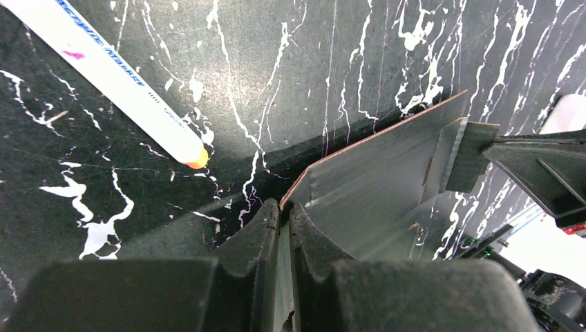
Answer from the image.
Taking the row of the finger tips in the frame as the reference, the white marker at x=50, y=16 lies above it.
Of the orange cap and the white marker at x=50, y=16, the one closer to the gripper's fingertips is the orange cap.
